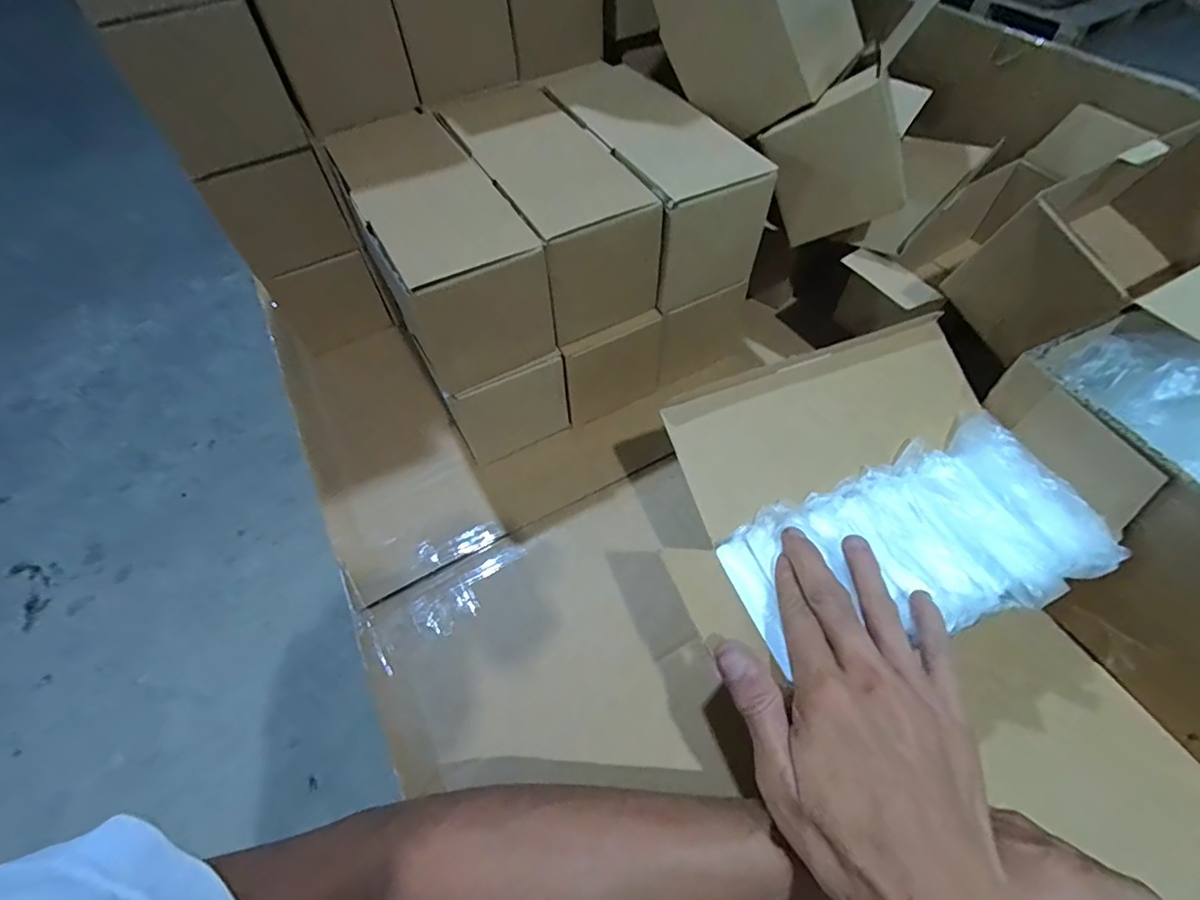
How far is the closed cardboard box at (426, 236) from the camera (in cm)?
42.8
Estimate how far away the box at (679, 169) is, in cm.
47.0
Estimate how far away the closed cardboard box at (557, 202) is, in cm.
45.4
